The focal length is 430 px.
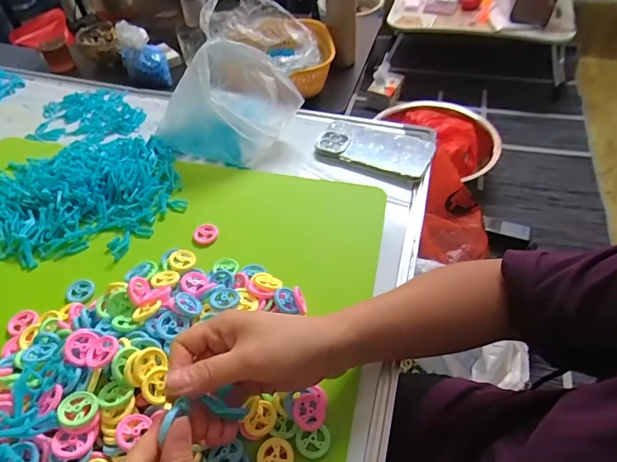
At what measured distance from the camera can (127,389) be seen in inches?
14.48

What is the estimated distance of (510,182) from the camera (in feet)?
3.93

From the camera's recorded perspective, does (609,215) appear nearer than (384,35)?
Yes

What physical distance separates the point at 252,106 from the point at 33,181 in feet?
1.03

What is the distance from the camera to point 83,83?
29.23 inches

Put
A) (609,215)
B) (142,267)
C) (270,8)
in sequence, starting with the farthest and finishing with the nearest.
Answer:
(609,215) > (270,8) > (142,267)

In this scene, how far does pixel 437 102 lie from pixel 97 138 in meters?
0.97

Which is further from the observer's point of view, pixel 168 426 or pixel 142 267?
pixel 142 267

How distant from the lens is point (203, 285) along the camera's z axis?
0.46 meters

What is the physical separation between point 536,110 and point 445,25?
38.4cm

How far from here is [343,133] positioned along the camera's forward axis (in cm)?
62.5

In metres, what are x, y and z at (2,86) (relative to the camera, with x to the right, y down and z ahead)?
(-0.525, -0.249, 0.731)

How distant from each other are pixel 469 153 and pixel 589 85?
0.60m

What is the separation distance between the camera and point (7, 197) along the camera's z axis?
0.54 metres

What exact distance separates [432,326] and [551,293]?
0.350 feet

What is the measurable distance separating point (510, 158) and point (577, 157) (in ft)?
0.59

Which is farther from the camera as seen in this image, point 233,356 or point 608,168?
point 608,168

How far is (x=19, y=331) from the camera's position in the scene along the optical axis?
44.1 cm

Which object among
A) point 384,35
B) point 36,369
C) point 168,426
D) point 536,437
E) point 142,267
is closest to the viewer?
point 168,426

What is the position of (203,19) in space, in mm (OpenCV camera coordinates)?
(-202, -405, 815)

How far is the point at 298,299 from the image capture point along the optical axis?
0.44 metres

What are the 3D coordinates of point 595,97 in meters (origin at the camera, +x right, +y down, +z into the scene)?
(0.922, -0.428, 1.371)

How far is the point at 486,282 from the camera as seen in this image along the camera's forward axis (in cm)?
42.5
